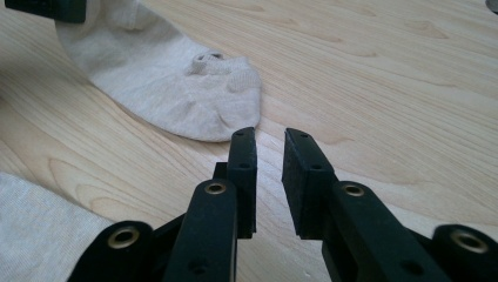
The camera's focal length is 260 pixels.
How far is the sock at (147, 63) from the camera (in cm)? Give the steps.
Actual size ~ 14.2 cm
Endpoints: (75, 24), (257, 122)
Apparent size = sqrt((257 - 75)**2 + (122 - 24)**2) = 207 px
Depth = focal length * actual size / apparent size = 260 * 14.2 / 207 = 17.8 cm
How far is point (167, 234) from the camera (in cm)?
6.2
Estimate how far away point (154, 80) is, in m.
0.195
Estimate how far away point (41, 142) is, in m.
0.172
